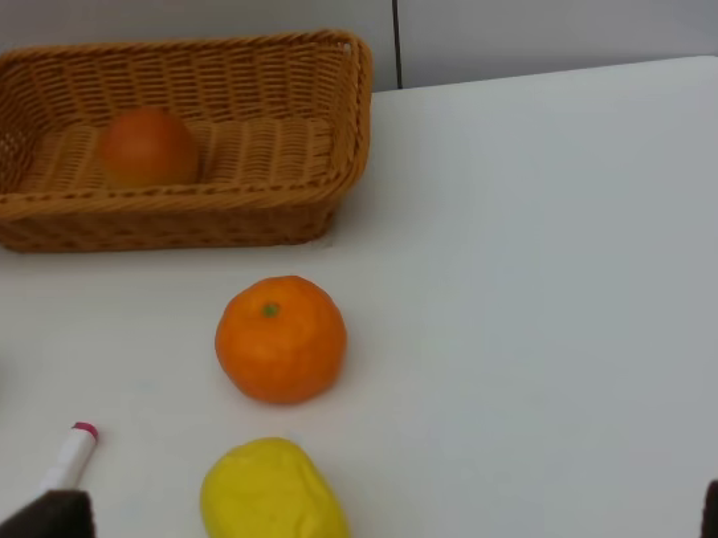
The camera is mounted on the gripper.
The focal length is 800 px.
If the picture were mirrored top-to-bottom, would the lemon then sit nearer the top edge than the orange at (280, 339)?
yes
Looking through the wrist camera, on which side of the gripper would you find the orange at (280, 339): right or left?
left
